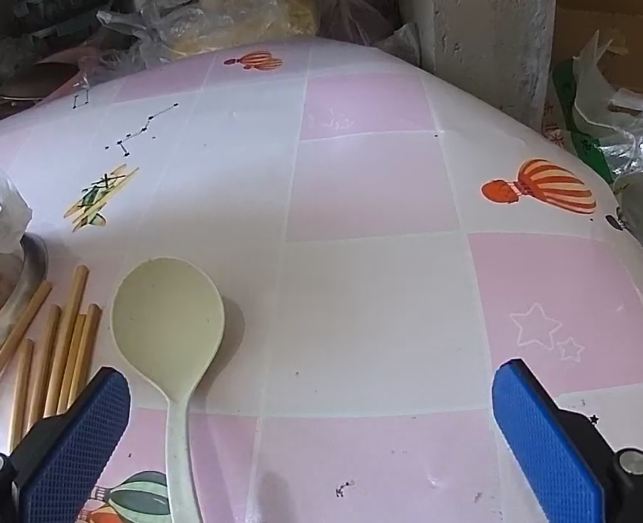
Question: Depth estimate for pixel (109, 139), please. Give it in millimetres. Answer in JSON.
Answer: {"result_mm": 362}

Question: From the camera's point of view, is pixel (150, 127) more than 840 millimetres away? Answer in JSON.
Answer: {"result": false}

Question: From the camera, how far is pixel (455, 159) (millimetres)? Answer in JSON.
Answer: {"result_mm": 278}

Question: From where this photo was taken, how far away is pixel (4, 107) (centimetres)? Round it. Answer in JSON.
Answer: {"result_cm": 52}

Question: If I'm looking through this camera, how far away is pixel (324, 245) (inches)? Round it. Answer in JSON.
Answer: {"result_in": 10}

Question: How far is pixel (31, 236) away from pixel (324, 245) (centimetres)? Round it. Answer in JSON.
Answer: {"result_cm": 22}

